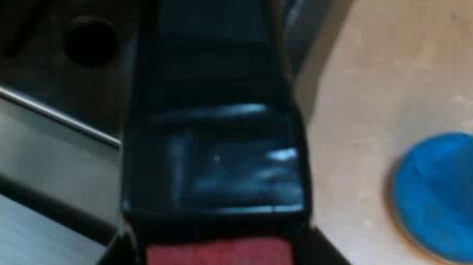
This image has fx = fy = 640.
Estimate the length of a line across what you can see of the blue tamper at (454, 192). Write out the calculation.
Actual size ~ 4.9 cm
Edges: (454, 133), (454, 261)
Size in pixels = 261 - 133 = 128 px
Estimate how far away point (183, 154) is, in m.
0.085
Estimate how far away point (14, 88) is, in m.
0.210
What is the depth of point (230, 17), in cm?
9.6
